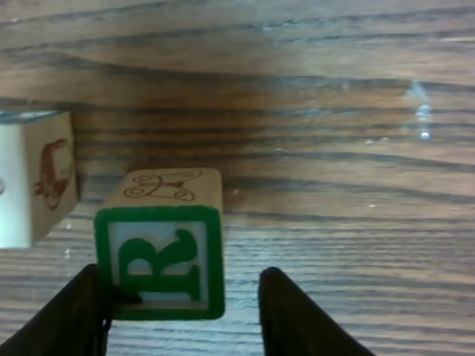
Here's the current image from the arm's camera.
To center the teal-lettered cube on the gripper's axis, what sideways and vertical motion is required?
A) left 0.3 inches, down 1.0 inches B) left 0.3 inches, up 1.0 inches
B
